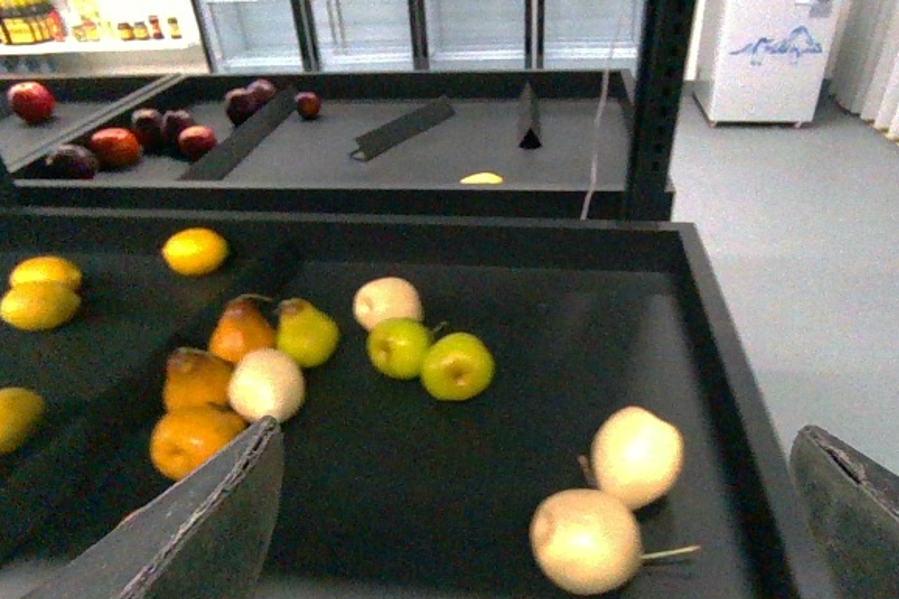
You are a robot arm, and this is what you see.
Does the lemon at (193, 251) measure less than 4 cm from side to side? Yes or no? no
